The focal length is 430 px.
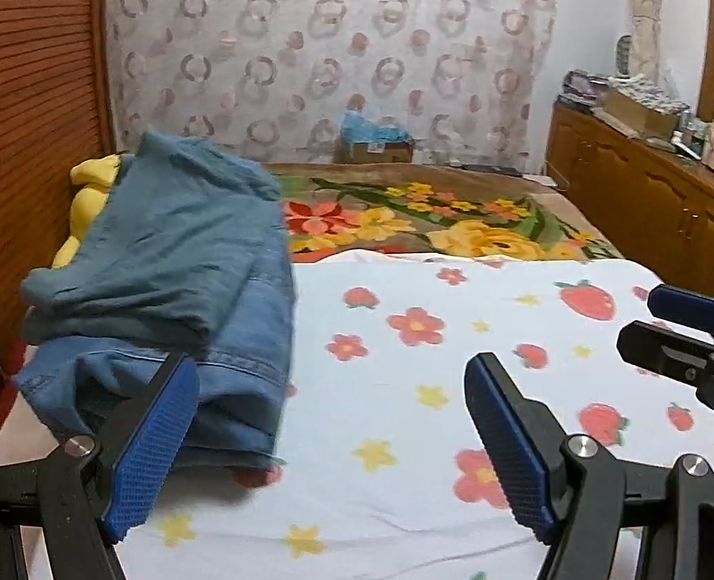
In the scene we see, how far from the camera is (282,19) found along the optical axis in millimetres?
1562

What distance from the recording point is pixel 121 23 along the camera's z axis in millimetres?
1438

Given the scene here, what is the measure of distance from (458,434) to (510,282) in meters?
0.22

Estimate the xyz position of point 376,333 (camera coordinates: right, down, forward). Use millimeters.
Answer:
(17, 38, 374)

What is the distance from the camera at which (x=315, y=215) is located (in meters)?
1.14

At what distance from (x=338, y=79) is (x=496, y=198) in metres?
0.94

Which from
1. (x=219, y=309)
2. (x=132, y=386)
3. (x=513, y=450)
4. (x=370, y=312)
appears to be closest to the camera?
(x=513, y=450)

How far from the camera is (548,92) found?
1847 mm

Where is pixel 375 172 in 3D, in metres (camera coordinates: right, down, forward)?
(0.062, -0.390, 1.395)

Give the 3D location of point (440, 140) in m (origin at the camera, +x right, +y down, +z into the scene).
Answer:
(0.415, -0.718, 1.971)

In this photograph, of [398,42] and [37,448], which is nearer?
[37,448]

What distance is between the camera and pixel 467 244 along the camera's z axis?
41.62 inches

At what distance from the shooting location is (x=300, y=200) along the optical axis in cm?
121.0

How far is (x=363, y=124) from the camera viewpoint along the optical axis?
1885mm

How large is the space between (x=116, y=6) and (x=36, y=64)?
122.4 cm

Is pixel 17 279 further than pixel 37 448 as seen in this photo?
Yes

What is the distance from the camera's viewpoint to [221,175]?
343mm

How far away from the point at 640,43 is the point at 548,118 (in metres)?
0.66

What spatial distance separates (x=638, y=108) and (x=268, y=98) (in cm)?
164.2

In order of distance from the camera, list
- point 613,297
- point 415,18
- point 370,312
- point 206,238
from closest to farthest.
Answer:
point 206,238 < point 370,312 < point 613,297 < point 415,18

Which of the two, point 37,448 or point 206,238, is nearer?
point 206,238

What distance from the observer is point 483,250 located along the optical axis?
3.404 ft

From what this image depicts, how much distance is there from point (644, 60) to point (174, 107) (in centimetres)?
226.3
